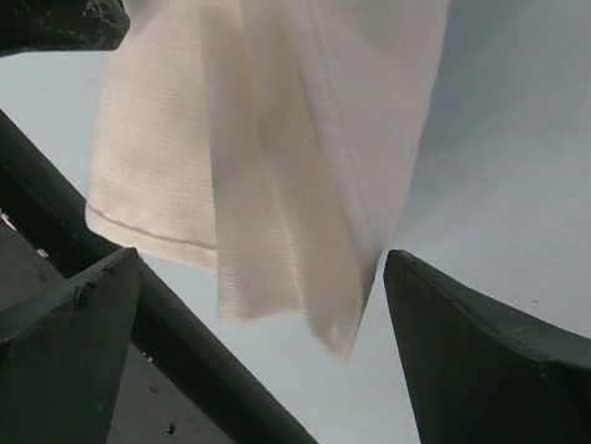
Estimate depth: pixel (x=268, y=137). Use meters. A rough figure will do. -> Pixel (x=268, y=137) sits about 0.16 m away.
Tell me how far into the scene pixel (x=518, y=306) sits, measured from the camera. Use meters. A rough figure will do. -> 0.21 m.
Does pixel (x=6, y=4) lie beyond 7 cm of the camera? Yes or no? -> Yes.
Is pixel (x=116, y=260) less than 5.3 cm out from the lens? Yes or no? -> No.
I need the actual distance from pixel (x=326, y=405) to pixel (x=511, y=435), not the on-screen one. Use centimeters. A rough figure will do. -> Around 20 cm, point to point.
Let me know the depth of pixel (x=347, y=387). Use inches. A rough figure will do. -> The depth is 10 in.
